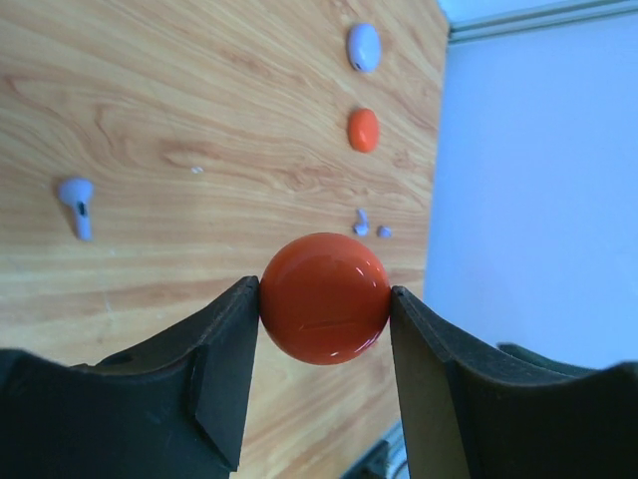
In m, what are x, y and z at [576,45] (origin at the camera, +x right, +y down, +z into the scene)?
(0.440, -0.345, 0.673)

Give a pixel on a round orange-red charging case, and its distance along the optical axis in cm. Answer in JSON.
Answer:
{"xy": [325, 297], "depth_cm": 13.4}

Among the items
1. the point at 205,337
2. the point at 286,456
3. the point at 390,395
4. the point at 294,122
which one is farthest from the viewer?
the point at 390,395

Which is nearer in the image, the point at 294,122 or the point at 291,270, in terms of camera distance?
the point at 291,270

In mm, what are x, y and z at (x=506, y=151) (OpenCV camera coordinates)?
(345, -174, 734)

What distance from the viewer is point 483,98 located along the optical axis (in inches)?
29.76

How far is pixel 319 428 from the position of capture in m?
0.449

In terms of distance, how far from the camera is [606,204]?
0.649 m

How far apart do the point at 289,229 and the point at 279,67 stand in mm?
142

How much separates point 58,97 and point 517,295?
2.433 feet

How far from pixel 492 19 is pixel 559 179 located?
325mm

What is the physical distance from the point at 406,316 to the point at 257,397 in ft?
0.903

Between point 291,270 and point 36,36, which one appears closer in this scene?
point 291,270

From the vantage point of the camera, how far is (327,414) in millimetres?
460

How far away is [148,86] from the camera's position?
235 mm

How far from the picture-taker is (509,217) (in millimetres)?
730

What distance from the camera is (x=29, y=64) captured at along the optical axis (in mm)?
184

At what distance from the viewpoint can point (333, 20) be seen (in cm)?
39.4
